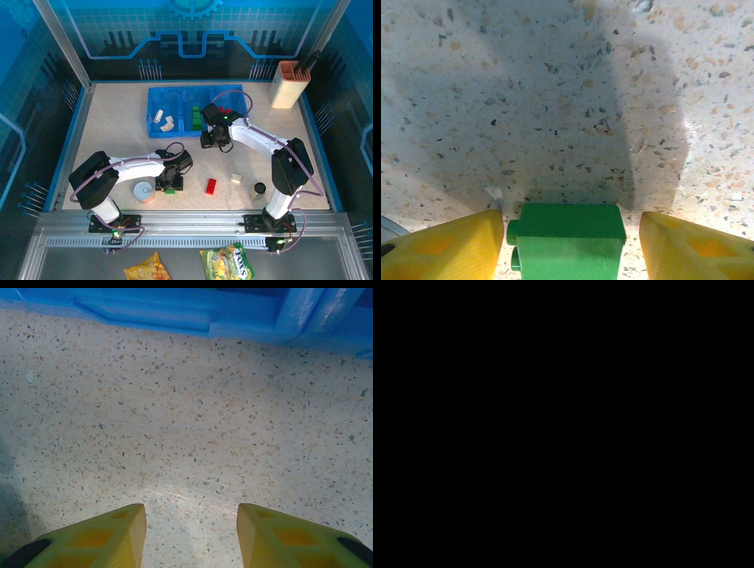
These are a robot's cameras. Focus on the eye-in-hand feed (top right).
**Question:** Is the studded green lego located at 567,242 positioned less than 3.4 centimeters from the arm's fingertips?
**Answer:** yes

